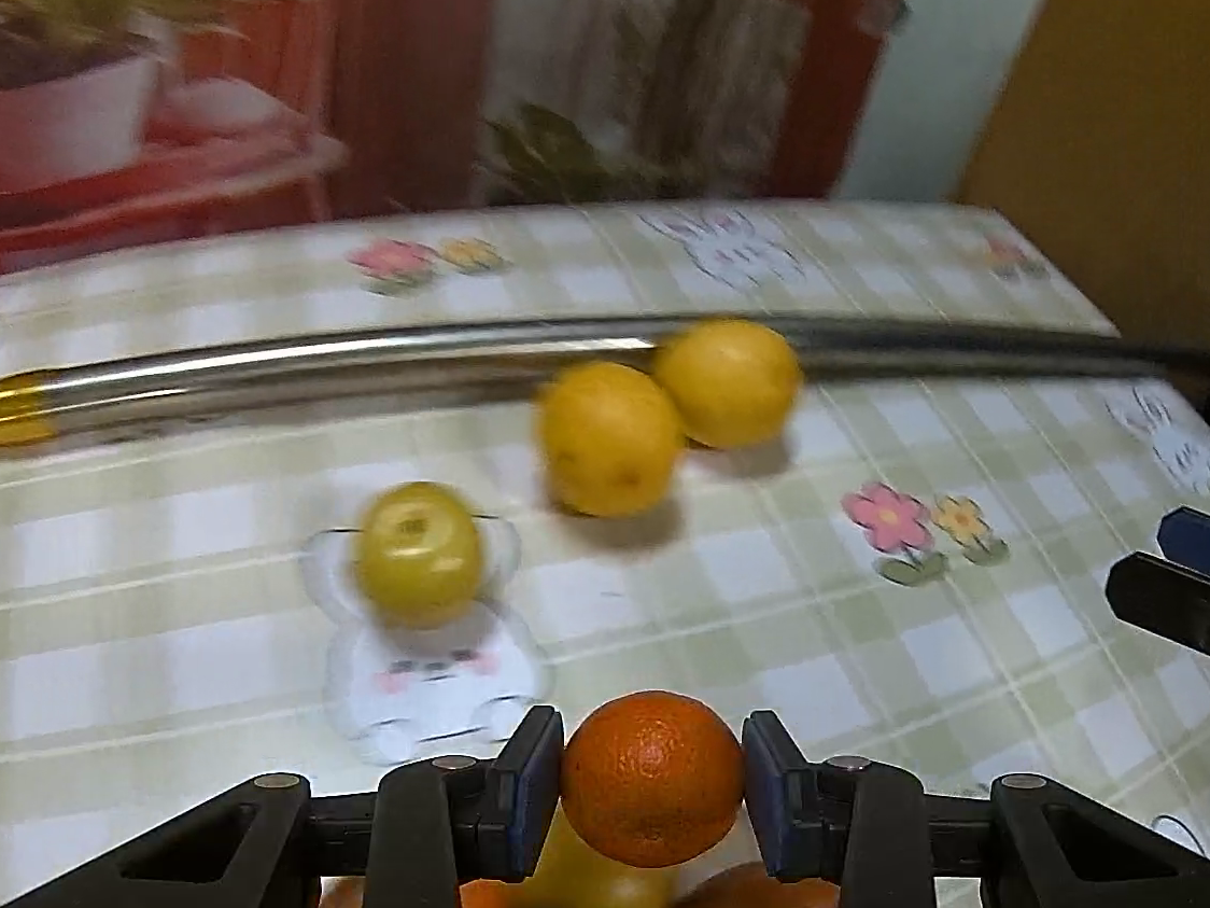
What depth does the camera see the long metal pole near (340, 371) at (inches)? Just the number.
12.0

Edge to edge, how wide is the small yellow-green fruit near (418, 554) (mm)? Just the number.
44

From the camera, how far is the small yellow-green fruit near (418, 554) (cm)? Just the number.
23.7

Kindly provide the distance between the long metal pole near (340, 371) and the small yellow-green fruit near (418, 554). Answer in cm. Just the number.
11.4

